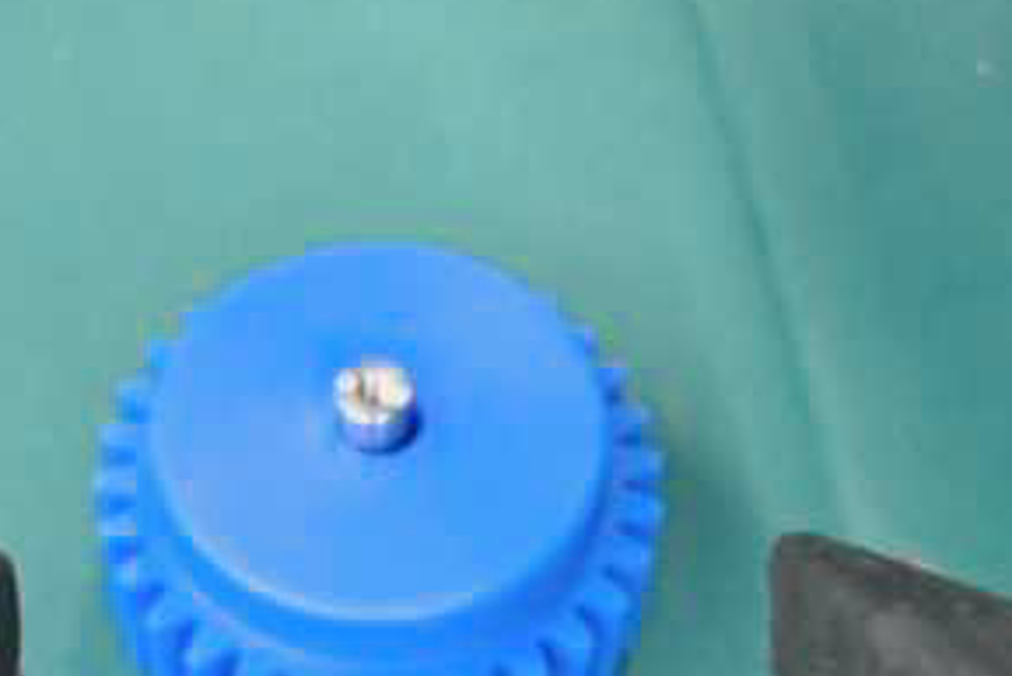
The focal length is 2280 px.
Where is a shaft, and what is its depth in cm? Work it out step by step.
Pixel: (372, 397)
Edges: (376, 362), (376, 453)
Size in the image = 453 - 362 = 91 px
Real size ≈ 1.5 cm
Depth = focal length * real size / size in the image = 2280 * 1.5 / 91 = 37.6 cm
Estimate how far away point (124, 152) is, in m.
0.436
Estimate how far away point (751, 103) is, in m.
0.441
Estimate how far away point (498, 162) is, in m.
0.433
